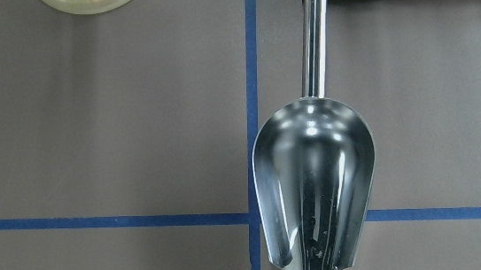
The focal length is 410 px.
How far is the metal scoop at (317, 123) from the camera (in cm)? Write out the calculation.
Physical size: about 7.8 cm
Endpoints: (264, 123), (365, 123)
Size in pixels = 365 - 264 = 101 px
Distance from the camera = focal length * physical size / size in pixels = 410 * 7.8 / 101 = 31.7 cm
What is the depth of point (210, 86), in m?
0.380
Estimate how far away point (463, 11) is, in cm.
36.5
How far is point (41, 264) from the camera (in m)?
0.380
